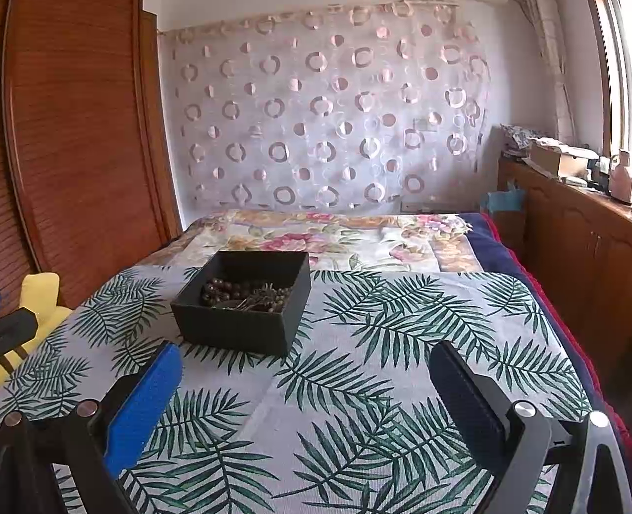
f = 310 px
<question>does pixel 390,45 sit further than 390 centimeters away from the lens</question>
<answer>no</answer>
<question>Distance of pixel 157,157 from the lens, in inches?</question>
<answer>49.7 inches</answer>
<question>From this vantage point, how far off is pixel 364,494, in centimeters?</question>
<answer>16.3 centimeters</answer>
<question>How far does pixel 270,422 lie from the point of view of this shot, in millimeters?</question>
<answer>226 millimeters</answer>
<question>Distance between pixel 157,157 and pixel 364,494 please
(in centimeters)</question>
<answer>149.7 centimeters</answer>
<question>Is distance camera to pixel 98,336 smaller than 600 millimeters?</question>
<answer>yes</answer>
